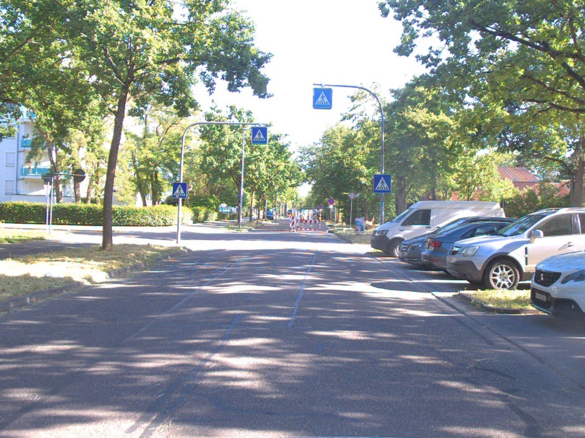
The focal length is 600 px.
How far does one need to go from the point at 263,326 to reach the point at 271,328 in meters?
0.16

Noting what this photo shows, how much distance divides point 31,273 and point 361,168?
155 ft

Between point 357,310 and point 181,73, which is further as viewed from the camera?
point 181,73

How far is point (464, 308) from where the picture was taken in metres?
10.2

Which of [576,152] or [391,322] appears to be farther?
[576,152]

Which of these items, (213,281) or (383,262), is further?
(383,262)

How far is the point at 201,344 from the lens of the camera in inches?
276

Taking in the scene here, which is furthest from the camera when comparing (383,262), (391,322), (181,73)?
(181,73)

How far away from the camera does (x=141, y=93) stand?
2417 cm

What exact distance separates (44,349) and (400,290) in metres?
7.48

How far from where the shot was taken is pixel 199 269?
16598 mm

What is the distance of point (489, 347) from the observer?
703 cm

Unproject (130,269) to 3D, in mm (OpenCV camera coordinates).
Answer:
(-4392, 1315, 16652)

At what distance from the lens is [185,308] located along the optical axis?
970 centimetres

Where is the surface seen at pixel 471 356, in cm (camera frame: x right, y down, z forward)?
(198, 145, 663)

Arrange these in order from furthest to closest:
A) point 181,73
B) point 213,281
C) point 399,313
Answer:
point 181,73, point 213,281, point 399,313

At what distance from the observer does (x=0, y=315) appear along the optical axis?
30.1 ft

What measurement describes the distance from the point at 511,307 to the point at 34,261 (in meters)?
12.0

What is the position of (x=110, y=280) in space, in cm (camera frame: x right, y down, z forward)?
(-418, 134, 1408)

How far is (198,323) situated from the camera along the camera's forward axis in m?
8.20

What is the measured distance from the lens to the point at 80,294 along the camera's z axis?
37.7ft

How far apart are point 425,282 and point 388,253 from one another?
34.5ft

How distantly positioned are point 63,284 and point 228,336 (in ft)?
20.6
